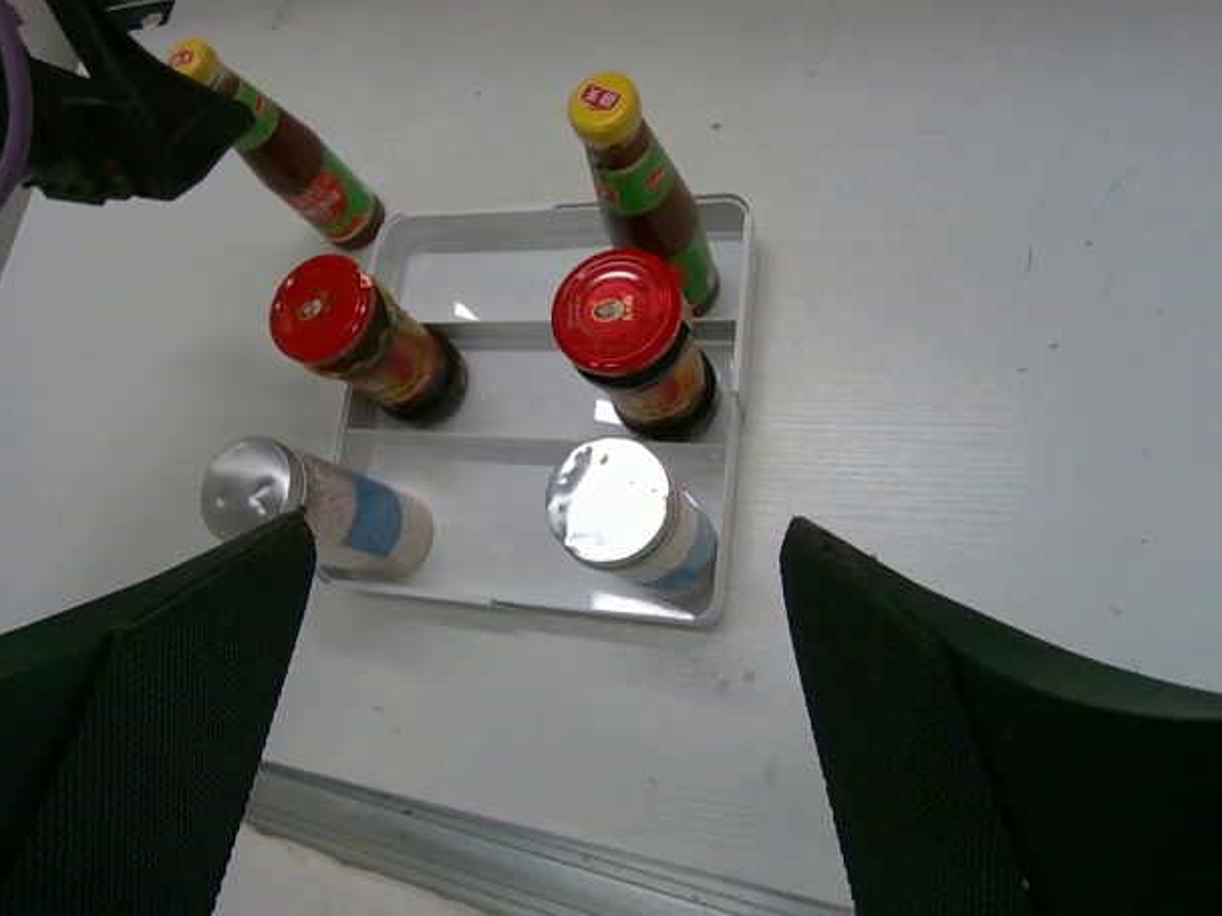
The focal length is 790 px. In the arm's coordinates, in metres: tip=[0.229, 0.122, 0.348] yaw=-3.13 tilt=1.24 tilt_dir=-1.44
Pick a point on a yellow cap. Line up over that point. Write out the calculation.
Yellow cap: at (602, 101)
Spot straight below the gripper: (764, 655)
Error right in the image ~ -0.030 m
Error up in the image ~ 0.226 m
Image right, in the arm's axes = (cos(yaw), sin(yaw)) = (cos(-3.13), sin(-3.13)) = (-1.000, -0.012)
Image up, in the arm's axes = (-sin(yaw), cos(yaw)) = (0.012, -1.000)
Move = error right * image right + error up * image up = -0.030 * (-1.000, -0.012) + 0.226 * (0.012, -1.000) = (0.033, -0.226) m
New position = tip + move = (0.229, 0.122) + (0.033, -0.226) = (0.262, -0.104) m
Distance to move = sqrt(0.033**2 + (-0.226)**2) = 0.228 m
Lined up before moving (within 0.02 m)? 0.228 >= 0.02, so no
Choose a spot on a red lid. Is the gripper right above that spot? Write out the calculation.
Red lid: at (615, 311)
Spot straight below the gripper: (764, 655)
Error right in the image ~ -0.043 m
Error up in the image ~ 0.154 m
Image right, in the arm's axes = (cos(yaw), sin(yaw)) = (cos(-3.13), sin(-3.13)) = (-1.000, -0.012)
Image up, in the arm's axes = (-sin(yaw), cos(yaw)) = (0.012, -1.000)
Move = error right * image right + error up * image up = -0.043 * (-1.000, -0.012) + 0.154 * (0.012, -1.000) = (0.045, -0.153) m
New position = tip + move = (0.229, 0.122) + (0.045, -0.153) = (0.274, -0.031) m
Distance to move = sqrt(0.045**2 + (-0.153)**2) = 0.159 m
Lined up (within 0.02 m)? 0.159 >= 0.02, so no
